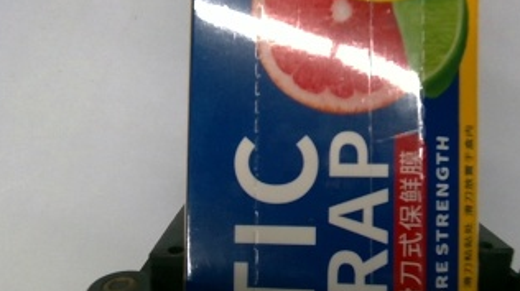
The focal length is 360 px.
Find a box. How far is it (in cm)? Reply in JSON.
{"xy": [331, 212], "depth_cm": 5.8}
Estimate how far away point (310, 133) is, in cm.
5.8
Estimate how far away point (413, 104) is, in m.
0.057
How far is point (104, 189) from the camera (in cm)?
12.4
